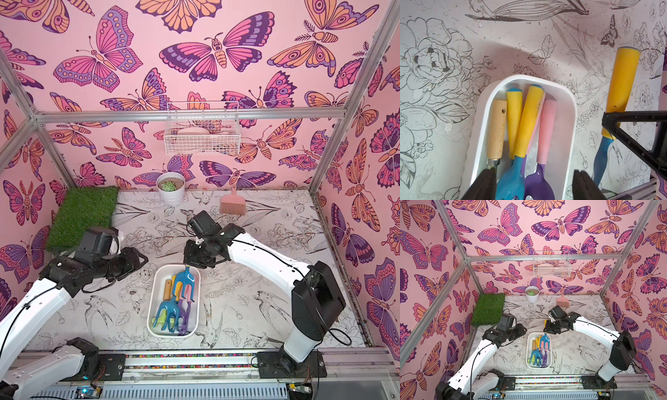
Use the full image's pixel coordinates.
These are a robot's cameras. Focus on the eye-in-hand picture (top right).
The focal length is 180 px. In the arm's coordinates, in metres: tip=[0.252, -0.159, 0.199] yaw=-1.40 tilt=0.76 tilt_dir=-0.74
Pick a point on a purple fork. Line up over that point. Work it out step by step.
Purple fork: pixel (540, 187)
Spot straight below the gripper: (454, 114)
Error right in the picture ≈ 0.120 m
Error up in the picture ≈ -0.123 m
Picture right, in the arm's axes = (cos(yaw), sin(yaw)) = (cos(-1.40), sin(-1.40)) = (0.170, -0.985)
Picture up, in the arm's axes = (-sin(yaw), cos(yaw)) = (0.985, 0.170)
Move = error right × picture right + error up × picture up = 0.120 × (0.170, -0.985) + (-0.123) × (0.985, 0.170) = (-0.101, -0.139) m
Goal = tip + move = (0.252, -0.159) + (-0.101, -0.139) = (0.151, -0.298) m
Distance to move = √((-0.101)² + (-0.139)²) = 0.172 m
Lined up already (within 0.02 m)? 0.172 ≥ 0.02, so no
